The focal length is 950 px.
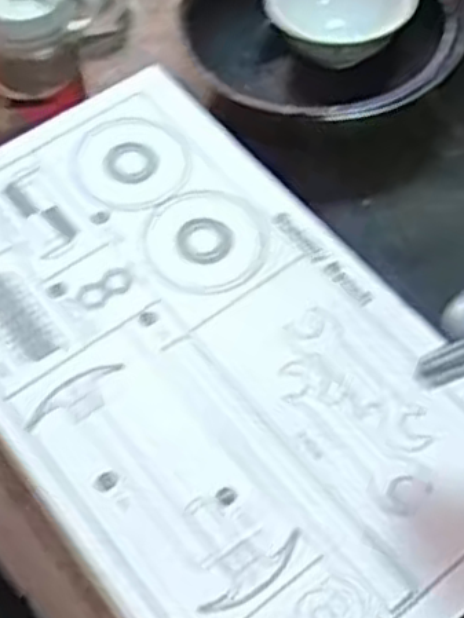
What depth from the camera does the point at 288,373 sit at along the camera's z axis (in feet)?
1.758

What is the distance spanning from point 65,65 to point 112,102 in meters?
0.135

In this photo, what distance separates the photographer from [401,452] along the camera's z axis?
515 millimetres

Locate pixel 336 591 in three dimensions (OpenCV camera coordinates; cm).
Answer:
(4.8, 13.2, 47.3)

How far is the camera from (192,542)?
1.579 feet

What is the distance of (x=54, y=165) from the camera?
1.953 ft

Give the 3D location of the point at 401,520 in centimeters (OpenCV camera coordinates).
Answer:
(8.2, 10.3, 49.3)

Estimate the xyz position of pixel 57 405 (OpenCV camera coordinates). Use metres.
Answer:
(-0.094, 0.051, 0.511)

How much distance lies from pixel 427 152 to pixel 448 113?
0.040 m

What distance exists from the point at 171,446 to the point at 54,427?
0.205 feet

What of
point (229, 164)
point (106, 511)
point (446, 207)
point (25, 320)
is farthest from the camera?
point (446, 207)

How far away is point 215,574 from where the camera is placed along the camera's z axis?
473 millimetres

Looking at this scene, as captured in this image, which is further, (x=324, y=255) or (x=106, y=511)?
(x=324, y=255)

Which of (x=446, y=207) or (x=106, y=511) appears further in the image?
(x=446, y=207)

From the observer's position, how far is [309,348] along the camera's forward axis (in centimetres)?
54.3

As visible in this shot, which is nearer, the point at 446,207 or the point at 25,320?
the point at 25,320

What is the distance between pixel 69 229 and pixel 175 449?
0.502 feet

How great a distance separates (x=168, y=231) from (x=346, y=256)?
0.107 meters

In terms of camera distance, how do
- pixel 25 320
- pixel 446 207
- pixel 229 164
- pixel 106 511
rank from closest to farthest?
1. pixel 106 511
2. pixel 25 320
3. pixel 229 164
4. pixel 446 207

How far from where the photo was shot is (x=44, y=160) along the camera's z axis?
1.966 feet

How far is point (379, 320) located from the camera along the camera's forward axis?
1.823 ft

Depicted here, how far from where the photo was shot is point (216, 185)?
1.940ft

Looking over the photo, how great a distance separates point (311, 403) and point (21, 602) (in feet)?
0.839
